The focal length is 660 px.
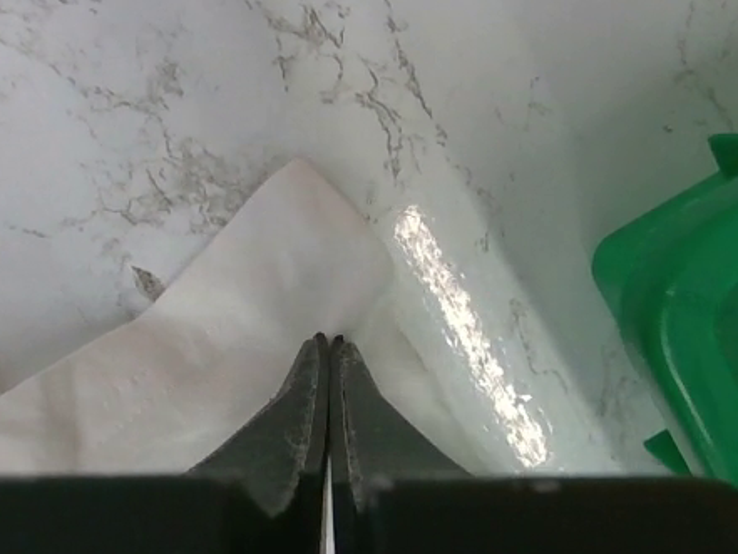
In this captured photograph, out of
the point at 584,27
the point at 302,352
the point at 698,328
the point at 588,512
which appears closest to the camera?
the point at 588,512

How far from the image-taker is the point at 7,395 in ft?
0.51

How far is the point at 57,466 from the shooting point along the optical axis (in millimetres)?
160

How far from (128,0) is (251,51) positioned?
1.20 inches

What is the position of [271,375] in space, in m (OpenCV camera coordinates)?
(-0.024, 0.024, 0.162)

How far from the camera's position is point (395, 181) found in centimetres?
15.9

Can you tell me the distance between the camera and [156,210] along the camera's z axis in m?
0.16

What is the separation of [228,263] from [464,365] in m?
0.07

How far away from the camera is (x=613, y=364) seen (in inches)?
6.81

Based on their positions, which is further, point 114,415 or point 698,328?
point 114,415

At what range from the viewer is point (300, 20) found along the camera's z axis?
0.493 ft

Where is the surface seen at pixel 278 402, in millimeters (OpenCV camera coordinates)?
(-15, 20, 105)

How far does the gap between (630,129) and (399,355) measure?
79mm

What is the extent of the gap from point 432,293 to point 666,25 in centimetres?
8.5

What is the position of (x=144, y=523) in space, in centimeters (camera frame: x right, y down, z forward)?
(-1.1, 1.2, 3.2)

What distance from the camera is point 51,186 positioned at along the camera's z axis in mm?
153

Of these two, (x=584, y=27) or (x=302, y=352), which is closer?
(x=302, y=352)

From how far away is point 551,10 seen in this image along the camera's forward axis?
15.4 centimetres

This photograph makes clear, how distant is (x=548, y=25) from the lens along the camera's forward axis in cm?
15.5

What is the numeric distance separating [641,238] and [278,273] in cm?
8.5

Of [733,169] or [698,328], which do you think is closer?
[698,328]

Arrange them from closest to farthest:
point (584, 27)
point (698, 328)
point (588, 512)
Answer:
point (588, 512) → point (698, 328) → point (584, 27)

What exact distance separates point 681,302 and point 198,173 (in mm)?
107
